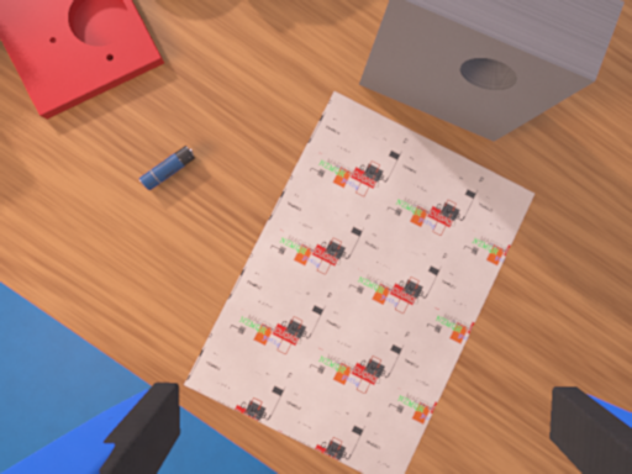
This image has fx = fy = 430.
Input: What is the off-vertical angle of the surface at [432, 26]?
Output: around 0 degrees
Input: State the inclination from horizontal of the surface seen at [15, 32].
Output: around 0 degrees
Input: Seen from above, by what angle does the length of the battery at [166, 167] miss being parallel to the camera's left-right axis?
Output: around 37 degrees
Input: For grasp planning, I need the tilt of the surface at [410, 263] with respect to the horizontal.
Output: around 0 degrees
